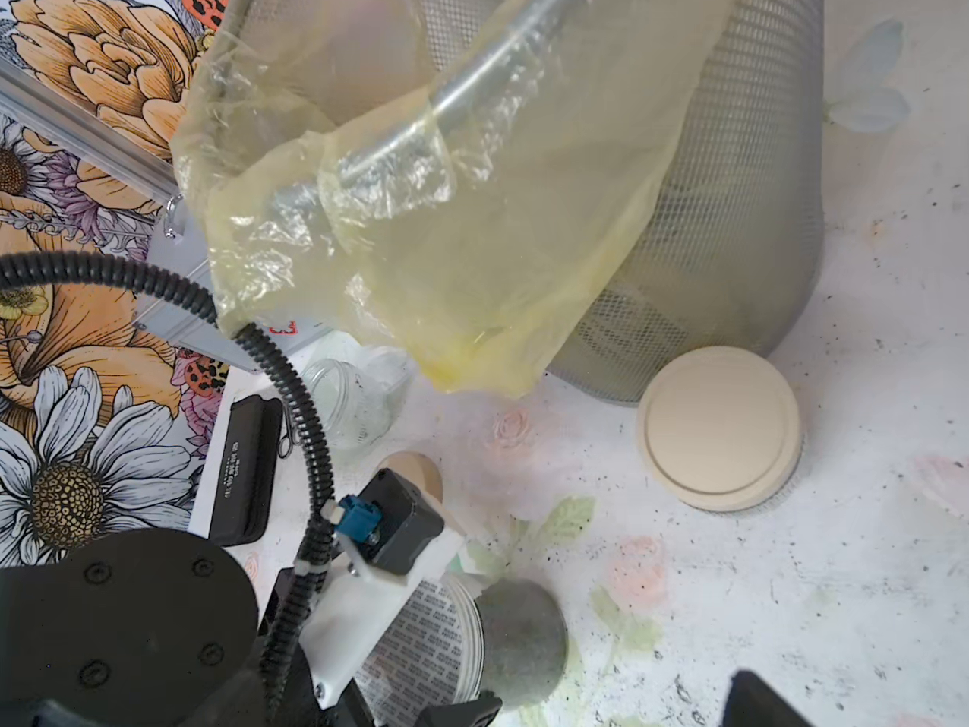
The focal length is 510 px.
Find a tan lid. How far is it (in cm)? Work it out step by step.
Pixel: (721, 431)
Endpoints: (664, 485), (777, 371)
Size in the image = √((777 − 664)² + (485 − 371)²) = 161 px
Real size ≈ 8.1 cm
Depth = focal length × real size / size in the image = 510 × 8.1 / 161 = 25.7 cm
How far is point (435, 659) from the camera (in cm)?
28.1
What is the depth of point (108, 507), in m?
0.685
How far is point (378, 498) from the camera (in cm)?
23.8
